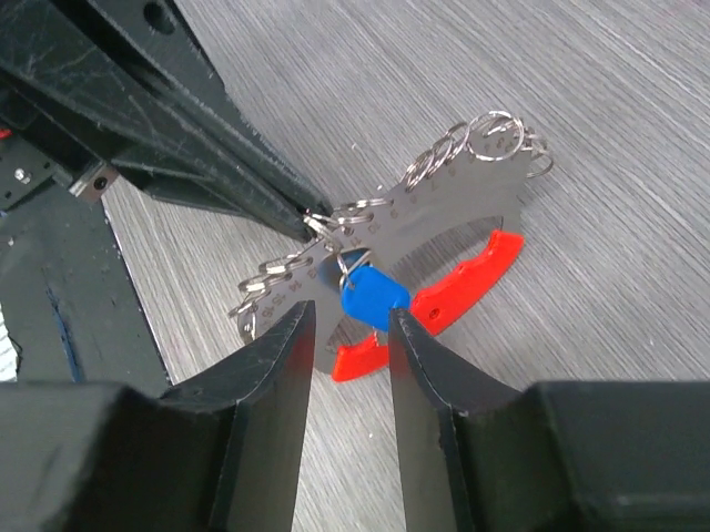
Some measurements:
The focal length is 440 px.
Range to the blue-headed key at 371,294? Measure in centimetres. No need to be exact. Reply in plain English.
Roughly 17 cm.
